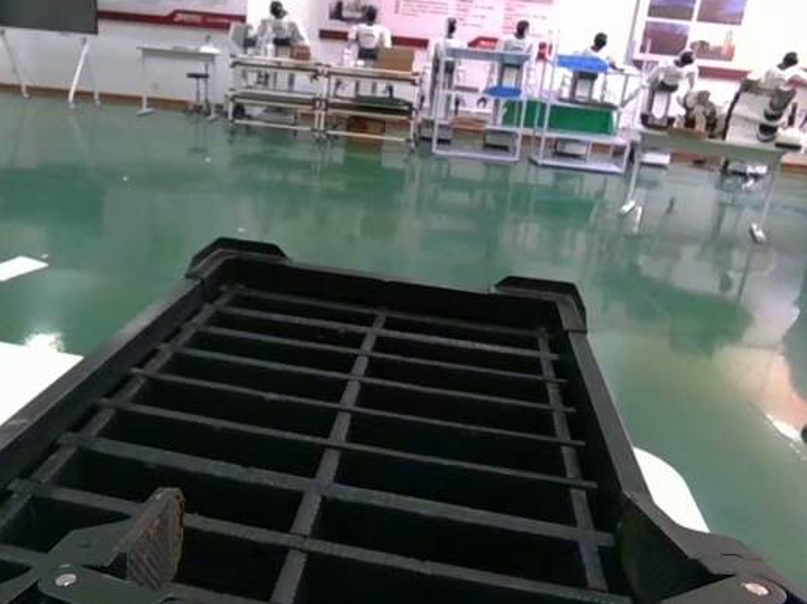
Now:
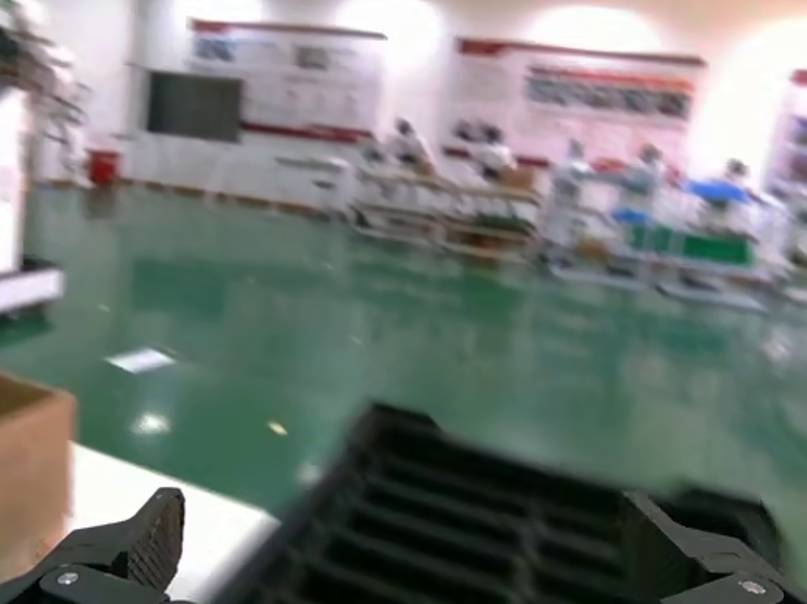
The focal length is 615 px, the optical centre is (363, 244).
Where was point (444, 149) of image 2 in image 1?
[319, 31]
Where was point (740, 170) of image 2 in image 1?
[604, 42]
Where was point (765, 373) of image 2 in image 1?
[623, 230]
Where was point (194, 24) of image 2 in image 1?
out of view
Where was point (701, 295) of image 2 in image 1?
[569, 164]
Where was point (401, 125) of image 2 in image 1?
[274, 7]
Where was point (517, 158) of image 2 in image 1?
[394, 38]
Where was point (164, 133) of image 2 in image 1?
[7, 25]
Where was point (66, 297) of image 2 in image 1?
out of view
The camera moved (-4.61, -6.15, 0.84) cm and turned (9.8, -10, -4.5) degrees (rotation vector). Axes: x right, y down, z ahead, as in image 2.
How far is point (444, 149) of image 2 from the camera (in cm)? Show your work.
In image 1: (319, 31)
Lens distortion: small
Without the rotation = (319, 31) rotated by (-9.8, 10, 4.5) degrees = (439, 144)
Parallax in x = 439 − 444 = -5 px, too small to triangulate
Depth by eye ≈ 656.7 cm
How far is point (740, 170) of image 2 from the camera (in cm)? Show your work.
In image 1: (604, 42)
Lens distortion: small
Without the rotation = (604, 42) rotated by (-9.8, 10, 4.5) degrees = (738, 165)
Parallax in y = 165 − 170 = -5 px, too small to triangulate
Depth by eye ≈ 579.1 cm
